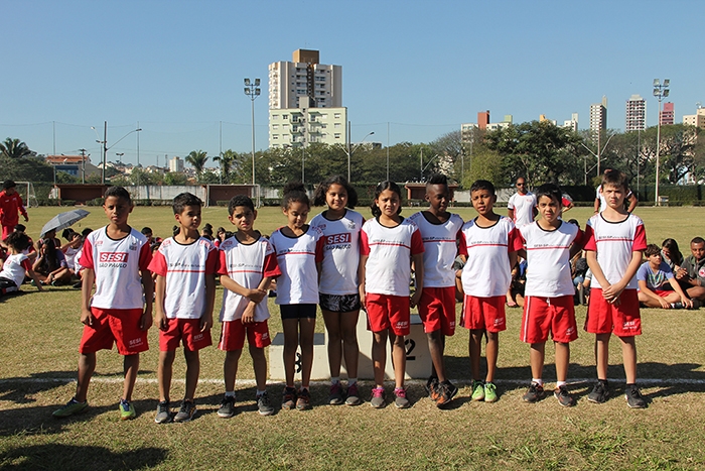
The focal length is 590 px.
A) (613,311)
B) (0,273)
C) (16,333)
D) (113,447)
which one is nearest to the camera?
(113,447)

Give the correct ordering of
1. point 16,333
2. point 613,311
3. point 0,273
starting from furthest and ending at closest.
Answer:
point 0,273
point 16,333
point 613,311

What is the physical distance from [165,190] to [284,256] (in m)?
63.8

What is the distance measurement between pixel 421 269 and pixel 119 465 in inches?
107

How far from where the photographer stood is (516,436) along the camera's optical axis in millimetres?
4254

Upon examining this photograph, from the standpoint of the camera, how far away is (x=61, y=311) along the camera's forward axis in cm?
909

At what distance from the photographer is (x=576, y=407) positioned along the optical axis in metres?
4.81

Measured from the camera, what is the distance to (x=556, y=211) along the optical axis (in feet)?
16.8

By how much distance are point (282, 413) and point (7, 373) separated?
304 centimetres

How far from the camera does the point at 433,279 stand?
5.14 m

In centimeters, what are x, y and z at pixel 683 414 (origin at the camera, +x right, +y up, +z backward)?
(257, -138, -459)

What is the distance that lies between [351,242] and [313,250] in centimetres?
35

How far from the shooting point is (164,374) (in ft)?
15.6

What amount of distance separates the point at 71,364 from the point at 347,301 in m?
3.22

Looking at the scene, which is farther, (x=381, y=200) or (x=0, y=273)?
(x=0, y=273)

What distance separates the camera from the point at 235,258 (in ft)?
16.1

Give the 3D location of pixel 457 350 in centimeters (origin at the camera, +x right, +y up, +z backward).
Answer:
(118, -128, -660)

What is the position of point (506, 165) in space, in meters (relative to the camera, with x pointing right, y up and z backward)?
(17.09, 7.73, -65.69)

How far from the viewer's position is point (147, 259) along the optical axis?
4.91 metres

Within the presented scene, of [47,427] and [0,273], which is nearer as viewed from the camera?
[47,427]

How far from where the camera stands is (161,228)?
26.2 m

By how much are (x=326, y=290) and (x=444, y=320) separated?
3.48ft
